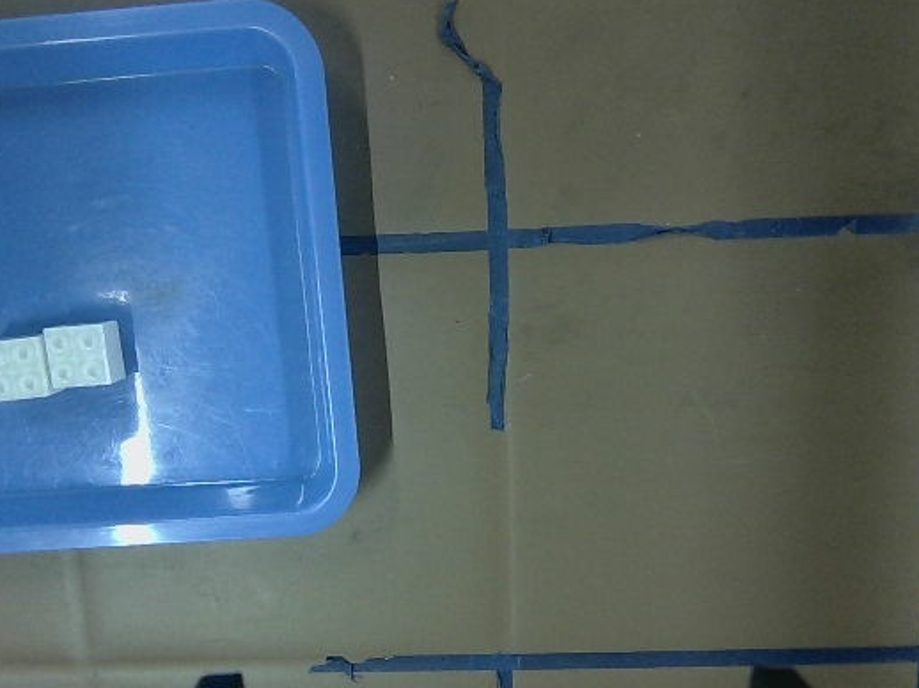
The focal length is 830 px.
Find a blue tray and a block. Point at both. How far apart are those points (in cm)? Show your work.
Blue tray: pixel (94, 167), depth ≈ 42.9 cm
Block: pixel (86, 355), depth ≈ 42.9 cm
Gap in the image plane ≈ 9.8 cm
Depth gap = 42.9 − 42.9 = 0.0 cm
Distance = √(gap in the image plane² + depth gap²) = √(9.8² + 0.0²) = 9.8 cm
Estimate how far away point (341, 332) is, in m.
0.411
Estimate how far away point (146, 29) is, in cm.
38.5
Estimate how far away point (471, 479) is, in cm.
45.3
